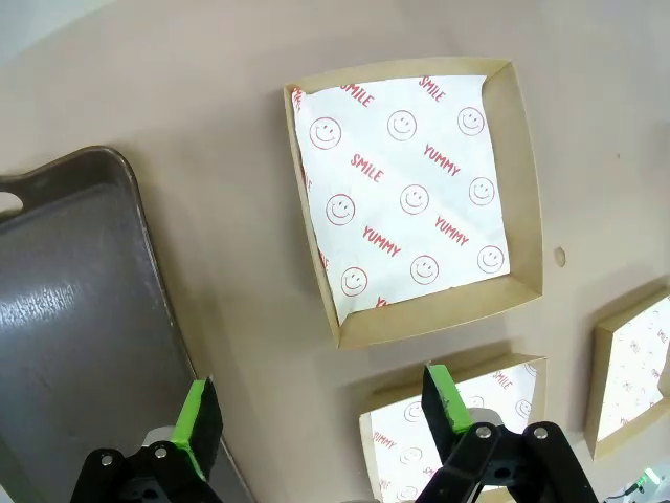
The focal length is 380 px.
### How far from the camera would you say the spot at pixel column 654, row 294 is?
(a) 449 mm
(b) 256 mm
(b) 256 mm

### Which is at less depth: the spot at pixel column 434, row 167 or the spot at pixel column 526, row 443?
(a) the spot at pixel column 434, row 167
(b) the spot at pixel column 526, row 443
(b) the spot at pixel column 526, row 443

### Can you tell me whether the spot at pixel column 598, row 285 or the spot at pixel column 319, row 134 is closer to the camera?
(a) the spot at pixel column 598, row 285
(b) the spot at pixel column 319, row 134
(b) the spot at pixel column 319, row 134

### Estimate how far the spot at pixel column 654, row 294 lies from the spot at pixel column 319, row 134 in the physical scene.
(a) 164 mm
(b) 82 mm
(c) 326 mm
(c) 326 mm

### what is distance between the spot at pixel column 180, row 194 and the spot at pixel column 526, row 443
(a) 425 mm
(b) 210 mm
(b) 210 mm

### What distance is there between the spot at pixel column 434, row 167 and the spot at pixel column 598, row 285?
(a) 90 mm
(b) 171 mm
(b) 171 mm

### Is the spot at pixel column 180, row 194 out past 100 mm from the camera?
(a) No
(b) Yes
(b) Yes

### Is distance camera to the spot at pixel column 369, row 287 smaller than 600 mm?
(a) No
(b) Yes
(b) Yes

